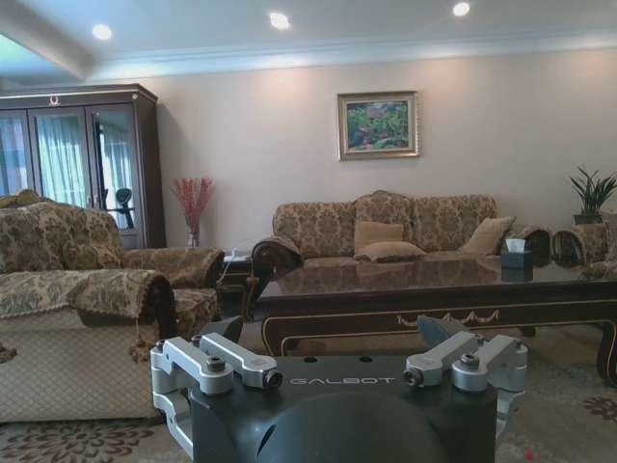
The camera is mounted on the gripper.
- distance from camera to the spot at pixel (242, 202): 12.6 feet
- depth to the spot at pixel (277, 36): 11.7 feet
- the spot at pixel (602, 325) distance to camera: 8.3 feet
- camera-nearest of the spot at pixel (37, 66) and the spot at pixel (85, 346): The spot at pixel (85, 346)
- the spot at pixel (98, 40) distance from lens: 11.3 feet
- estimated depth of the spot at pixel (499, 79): 12.2 feet
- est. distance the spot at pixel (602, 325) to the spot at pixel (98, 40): 15.3 feet
